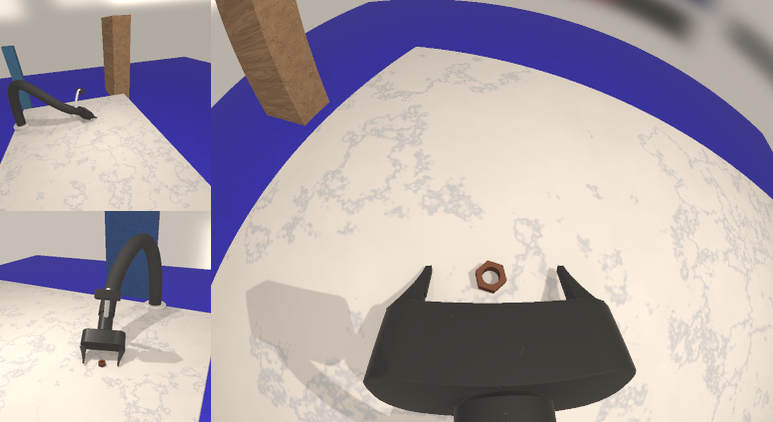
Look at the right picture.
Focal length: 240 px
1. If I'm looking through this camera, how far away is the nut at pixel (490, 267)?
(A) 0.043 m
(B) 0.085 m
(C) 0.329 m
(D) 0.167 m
(D)
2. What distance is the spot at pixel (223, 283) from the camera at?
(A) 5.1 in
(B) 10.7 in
(A)
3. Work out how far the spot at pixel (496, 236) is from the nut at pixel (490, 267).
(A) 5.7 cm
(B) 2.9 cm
(B)
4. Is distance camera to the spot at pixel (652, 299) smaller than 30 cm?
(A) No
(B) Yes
(B)
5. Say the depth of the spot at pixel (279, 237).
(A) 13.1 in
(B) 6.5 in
(B)
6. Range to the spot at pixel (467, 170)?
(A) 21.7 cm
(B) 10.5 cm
(A)
